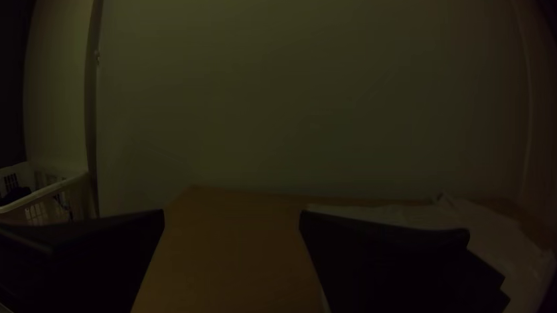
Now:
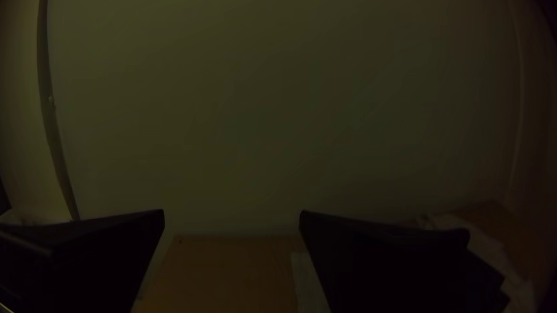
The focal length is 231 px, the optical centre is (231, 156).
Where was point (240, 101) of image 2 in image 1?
[268, 61]
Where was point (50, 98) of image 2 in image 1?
[96, 53]
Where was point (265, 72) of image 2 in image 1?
[291, 40]
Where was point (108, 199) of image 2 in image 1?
[130, 149]
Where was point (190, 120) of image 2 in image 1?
[223, 74]
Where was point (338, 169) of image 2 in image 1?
[354, 133]
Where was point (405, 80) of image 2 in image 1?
[412, 60]
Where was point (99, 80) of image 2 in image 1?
[146, 38]
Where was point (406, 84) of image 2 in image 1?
[414, 64]
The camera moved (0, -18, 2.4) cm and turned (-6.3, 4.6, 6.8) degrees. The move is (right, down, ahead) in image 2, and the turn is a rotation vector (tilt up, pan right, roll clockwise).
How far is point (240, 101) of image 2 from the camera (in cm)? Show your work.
Same point in image 1: (268, 61)
Lens distortion: too large to triangulate
Depth by eye ≈ 47.9 cm
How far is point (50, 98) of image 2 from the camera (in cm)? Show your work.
Same point in image 1: (96, 53)
Lens distortion: too large to triangulate
Depth by eye ≈ 51.9 cm
